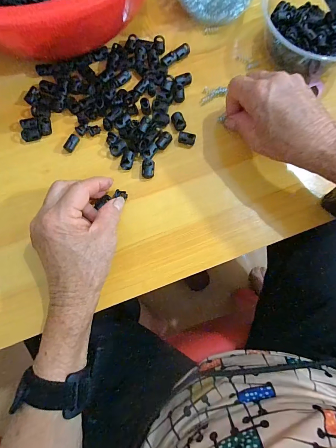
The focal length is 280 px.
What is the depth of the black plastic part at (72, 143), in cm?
32.1
